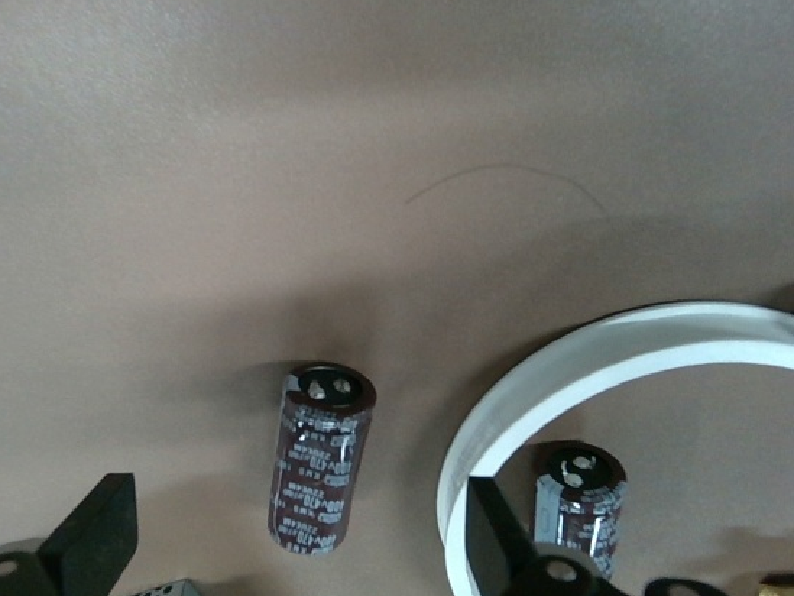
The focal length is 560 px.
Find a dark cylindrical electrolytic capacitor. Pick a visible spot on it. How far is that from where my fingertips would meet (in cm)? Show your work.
Where the fingertips would meet: at (300, 505), depth ≈ 16.4 cm
Dark cylindrical electrolytic capacitor: at (326, 407), depth ≈ 17.1 cm
Ahead = object depth - fingertip depth = 17.1 - 16.4 = 0.7 cm
Right of the fingertips ≈ 0.7 cm
Down from the fingertips ≈ -2.8 cm
Straight-line distance = √(ahead² + right² + down²) = √(0.7² + 0.7² + (-2.8)²) = 3.0 cm
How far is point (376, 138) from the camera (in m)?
0.162
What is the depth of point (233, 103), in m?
0.158
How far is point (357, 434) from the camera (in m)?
0.174
